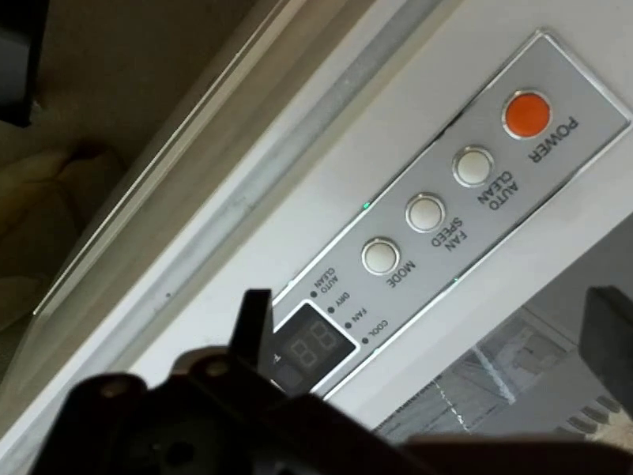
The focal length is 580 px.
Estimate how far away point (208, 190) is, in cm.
25.5
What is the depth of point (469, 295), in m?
0.236
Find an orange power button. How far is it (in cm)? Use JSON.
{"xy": [527, 114], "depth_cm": 21.0}
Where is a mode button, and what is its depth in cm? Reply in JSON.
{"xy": [382, 256], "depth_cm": 23.5}
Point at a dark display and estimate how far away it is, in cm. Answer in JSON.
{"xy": [307, 346], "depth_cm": 25.3}
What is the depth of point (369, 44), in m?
0.219
